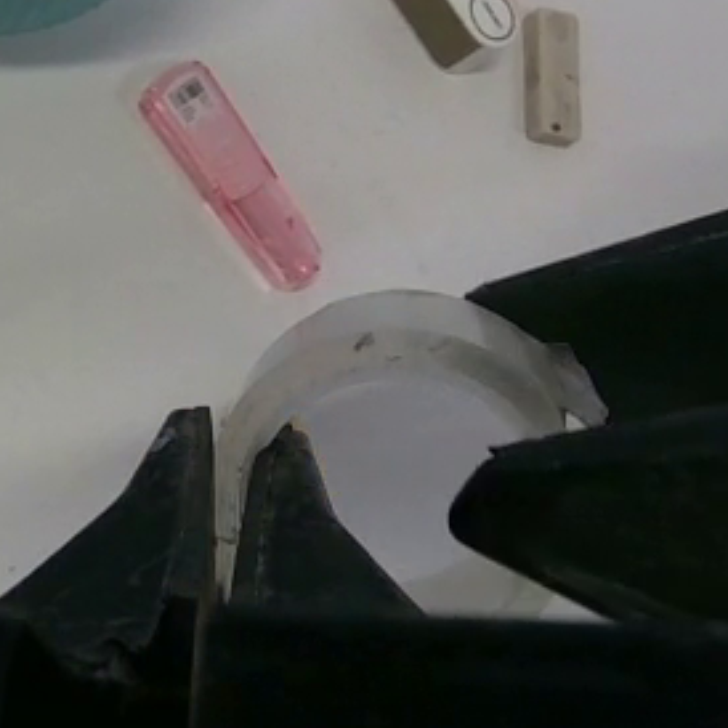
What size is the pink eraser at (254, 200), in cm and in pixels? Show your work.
Real size ≈ 8.5 cm
Edges: (163, 74), (312, 281)
Size in the image = √((312 - 163)² + (281 - 74)²) = 255 px
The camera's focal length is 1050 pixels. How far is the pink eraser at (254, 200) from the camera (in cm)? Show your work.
Distance = focal length × real size / size in the image = 1050 × 8.5 / 255 = 35.0 cm
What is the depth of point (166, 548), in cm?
9.5
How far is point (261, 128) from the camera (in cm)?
36.9
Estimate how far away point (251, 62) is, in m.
0.37
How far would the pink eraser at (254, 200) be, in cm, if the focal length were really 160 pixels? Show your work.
Distance = focal length × real size / size in the image = 160 × 8.5 / 255 = 5.3 cm
